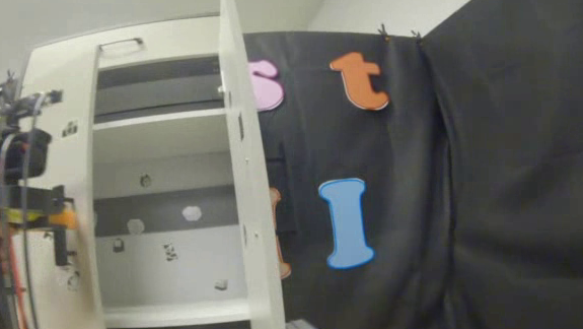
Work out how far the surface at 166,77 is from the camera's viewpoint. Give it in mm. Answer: 724 millimeters
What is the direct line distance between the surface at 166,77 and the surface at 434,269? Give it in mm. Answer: 1011 millimeters
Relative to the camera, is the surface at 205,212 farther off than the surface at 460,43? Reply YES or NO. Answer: NO
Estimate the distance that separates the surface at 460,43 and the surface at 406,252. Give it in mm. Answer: 834 millimeters
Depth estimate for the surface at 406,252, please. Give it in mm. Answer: 947 millimeters
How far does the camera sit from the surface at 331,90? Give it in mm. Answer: 1072 millimeters
